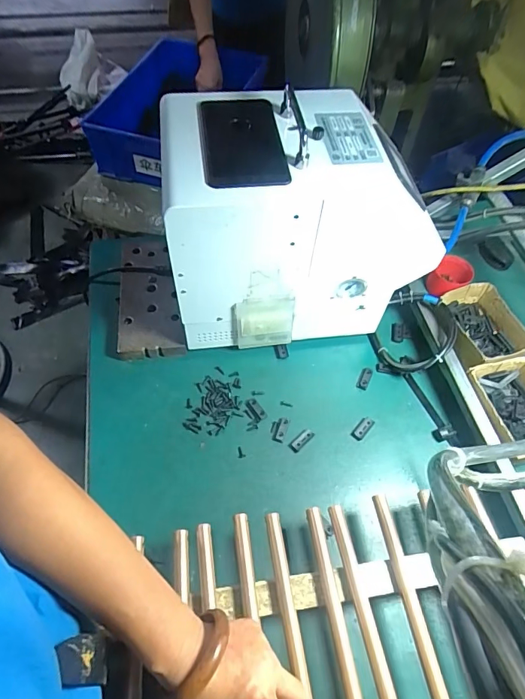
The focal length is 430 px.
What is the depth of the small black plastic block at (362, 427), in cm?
61.1
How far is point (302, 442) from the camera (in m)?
0.59
